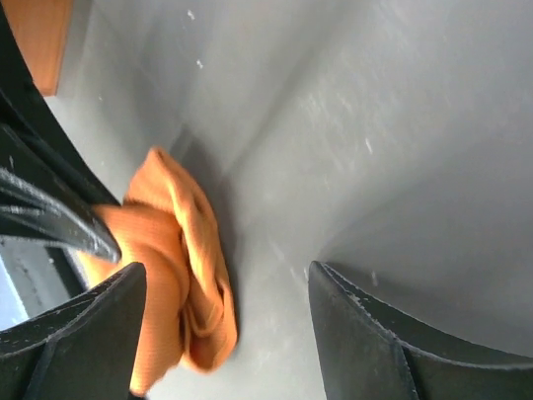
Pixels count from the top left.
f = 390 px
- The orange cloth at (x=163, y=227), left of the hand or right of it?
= left
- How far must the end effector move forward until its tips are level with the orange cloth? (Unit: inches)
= 1.2
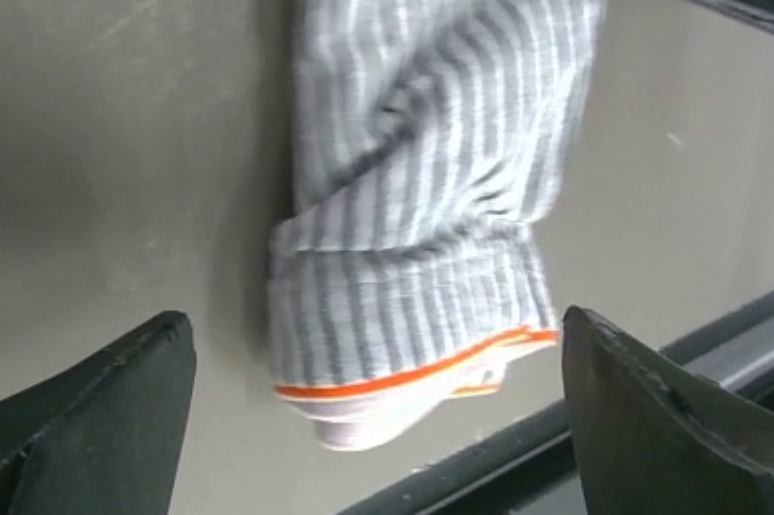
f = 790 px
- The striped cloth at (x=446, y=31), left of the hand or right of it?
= right
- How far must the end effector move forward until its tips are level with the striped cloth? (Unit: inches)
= 2.6
